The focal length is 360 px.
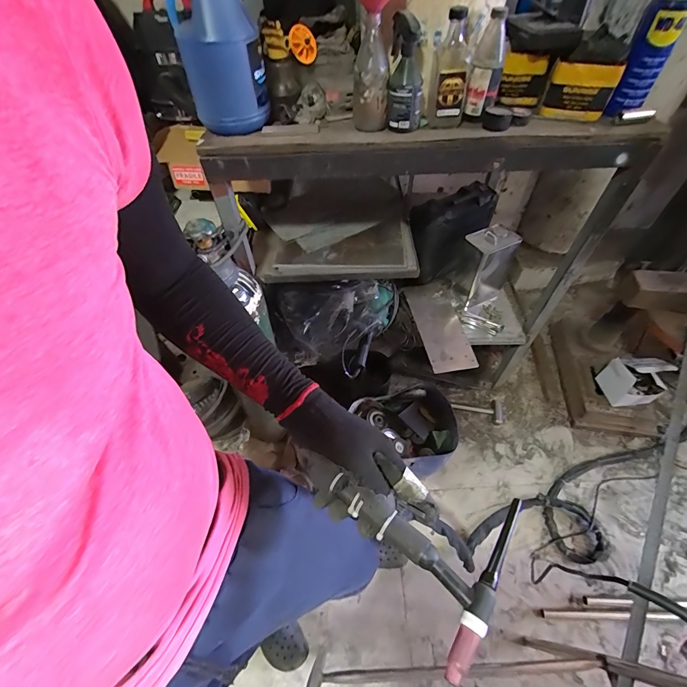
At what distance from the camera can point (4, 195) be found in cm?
16.0

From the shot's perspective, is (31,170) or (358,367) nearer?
(31,170)

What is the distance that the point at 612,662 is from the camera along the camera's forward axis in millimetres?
664

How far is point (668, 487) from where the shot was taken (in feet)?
4.231

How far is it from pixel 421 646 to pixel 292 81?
1.467 meters

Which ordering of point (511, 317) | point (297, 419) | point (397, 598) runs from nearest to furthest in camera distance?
point (297, 419)
point (397, 598)
point (511, 317)

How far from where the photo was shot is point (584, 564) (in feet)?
3.695

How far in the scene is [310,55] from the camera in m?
0.726

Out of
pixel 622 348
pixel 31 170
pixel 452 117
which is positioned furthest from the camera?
pixel 622 348

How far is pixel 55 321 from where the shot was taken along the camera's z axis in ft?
0.606

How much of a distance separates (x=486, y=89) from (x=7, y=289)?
2.645ft

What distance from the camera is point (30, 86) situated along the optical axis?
17.1 centimetres

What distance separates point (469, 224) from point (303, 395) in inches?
39.16

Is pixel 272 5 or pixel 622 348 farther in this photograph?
pixel 622 348

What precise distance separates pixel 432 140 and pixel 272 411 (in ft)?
1.998

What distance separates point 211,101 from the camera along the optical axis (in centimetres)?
64.8

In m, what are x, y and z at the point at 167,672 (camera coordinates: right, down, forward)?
(-0.151, 0.282, 0.306)

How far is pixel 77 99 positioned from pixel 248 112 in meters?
0.584

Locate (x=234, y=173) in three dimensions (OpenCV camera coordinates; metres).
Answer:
(-0.223, -0.350, 0.732)

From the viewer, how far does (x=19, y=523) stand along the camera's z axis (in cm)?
18.5

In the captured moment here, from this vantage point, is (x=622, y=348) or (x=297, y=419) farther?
(x=622, y=348)

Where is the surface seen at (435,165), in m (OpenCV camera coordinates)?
(0.186, -0.360, 0.721)

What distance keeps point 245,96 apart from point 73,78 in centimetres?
58.4
